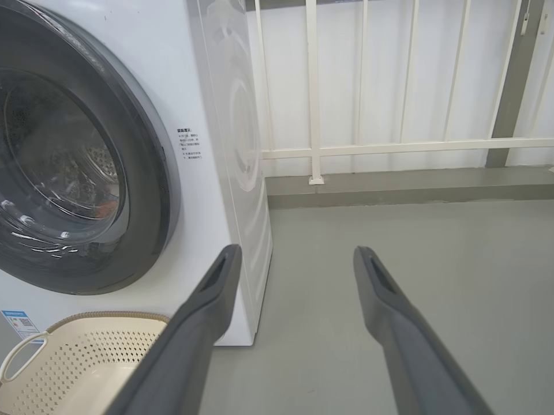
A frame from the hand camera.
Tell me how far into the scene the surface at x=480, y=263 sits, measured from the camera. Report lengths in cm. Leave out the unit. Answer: 78.6
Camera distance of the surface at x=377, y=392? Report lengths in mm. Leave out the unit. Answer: 499
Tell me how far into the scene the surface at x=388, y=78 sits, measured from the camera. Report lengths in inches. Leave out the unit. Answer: 42.8
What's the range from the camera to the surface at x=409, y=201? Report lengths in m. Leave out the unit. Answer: 1.165
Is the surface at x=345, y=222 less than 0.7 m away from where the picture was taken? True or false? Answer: false
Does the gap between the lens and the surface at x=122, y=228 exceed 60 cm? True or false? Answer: false
